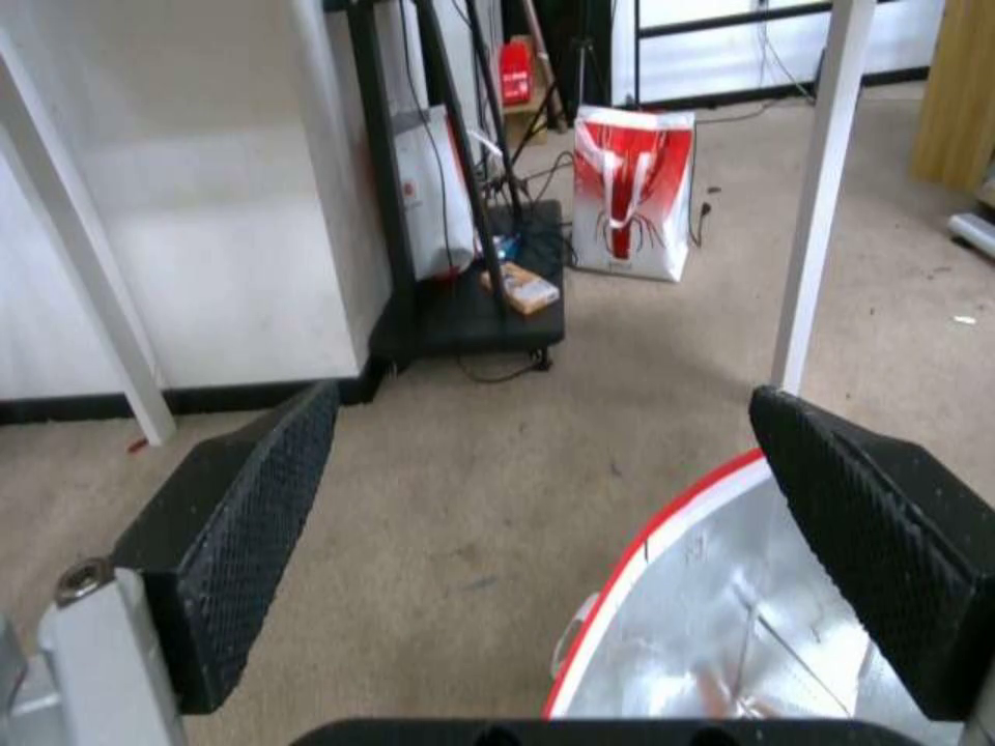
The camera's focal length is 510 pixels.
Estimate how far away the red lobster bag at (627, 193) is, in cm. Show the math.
Actual size ≈ 27.1 cm
Opposite edges: (575, 191), (689, 196)
Apparent size = √((689 − 575)² + (196 − 191)²) = 114 px
Depth = focal length × actual size / apparent size = 510 × 27.1 / 114 = 121.2 cm
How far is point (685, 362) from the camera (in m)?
1.003
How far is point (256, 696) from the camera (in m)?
0.608
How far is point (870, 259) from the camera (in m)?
1.199
